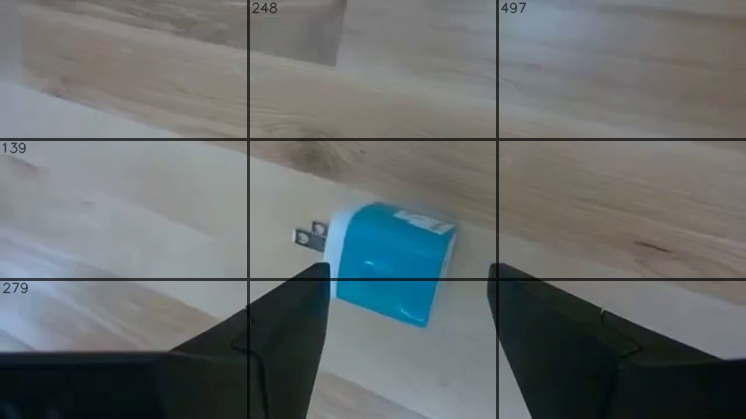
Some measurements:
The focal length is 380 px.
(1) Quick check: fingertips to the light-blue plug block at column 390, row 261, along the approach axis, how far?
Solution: 0.5 in
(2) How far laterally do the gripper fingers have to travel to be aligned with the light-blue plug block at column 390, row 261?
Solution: 0.2 in left
